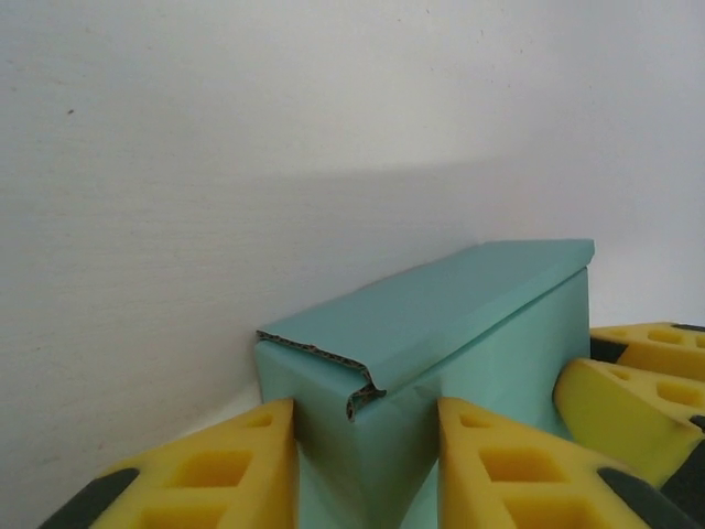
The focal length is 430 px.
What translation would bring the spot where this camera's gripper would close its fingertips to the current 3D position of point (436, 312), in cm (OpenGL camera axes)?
(1.8, 2.4, -0.5)

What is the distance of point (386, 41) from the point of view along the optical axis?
0.126 metres

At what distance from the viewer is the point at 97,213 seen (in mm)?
80

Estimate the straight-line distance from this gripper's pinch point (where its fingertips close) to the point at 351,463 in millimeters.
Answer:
16

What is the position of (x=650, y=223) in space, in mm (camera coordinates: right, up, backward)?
(219, 30, -310)

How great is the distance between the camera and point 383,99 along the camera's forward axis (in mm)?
127

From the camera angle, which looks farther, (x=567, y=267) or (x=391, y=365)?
(x=567, y=267)

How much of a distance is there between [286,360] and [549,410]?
0.279 feet

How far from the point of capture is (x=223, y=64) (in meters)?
0.094

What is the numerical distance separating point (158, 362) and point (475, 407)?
0.213 ft

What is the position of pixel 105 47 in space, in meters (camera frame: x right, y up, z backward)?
(-0.045, 0.040, -0.079)

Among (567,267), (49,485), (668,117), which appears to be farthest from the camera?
(668,117)

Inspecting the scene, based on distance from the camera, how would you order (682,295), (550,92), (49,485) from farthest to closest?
1. (682,295)
2. (550,92)
3. (49,485)

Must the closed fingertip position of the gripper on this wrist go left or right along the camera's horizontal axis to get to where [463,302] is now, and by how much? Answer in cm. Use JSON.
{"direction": "right", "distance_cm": 2.5}

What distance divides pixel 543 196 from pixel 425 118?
0.089 m

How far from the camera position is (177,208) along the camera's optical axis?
0.090m

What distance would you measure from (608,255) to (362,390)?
9.45 inches

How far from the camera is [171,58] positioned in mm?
87

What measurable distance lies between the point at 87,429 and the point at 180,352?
2.1 cm

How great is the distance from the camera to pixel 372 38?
122 mm

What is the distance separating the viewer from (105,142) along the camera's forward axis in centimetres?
8.0

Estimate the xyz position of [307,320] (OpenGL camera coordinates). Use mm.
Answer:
(-10, -13, -104)

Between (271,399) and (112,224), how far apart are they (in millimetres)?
50

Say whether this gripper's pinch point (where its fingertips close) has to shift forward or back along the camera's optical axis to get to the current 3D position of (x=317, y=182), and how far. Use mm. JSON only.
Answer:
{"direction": "forward", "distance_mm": 20}

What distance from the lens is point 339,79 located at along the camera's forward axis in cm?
11.5

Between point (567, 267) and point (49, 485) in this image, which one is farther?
point (567, 267)

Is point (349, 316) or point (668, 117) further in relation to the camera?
point (668, 117)
